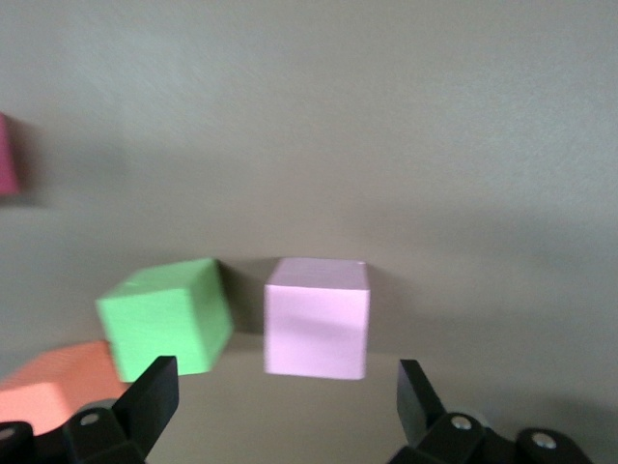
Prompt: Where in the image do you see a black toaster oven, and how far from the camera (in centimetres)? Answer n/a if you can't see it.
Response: n/a

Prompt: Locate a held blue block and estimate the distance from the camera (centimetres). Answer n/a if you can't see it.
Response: n/a

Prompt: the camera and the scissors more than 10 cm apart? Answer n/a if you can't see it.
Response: n/a

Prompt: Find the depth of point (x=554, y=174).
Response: 25.7 cm

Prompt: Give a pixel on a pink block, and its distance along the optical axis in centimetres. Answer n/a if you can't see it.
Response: (x=317, y=317), 22.3 cm

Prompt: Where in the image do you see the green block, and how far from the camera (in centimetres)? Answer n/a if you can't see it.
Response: (x=165, y=317), 23.6 cm

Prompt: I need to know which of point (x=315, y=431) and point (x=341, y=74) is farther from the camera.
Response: Point (x=315, y=431)

